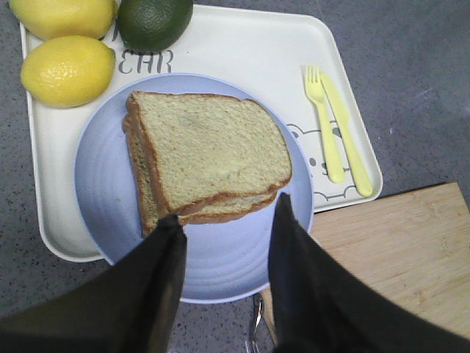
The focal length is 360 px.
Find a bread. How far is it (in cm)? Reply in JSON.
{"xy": [209, 154], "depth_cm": 29.9}
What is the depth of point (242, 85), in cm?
42.7
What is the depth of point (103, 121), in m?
0.320
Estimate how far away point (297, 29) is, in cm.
49.4
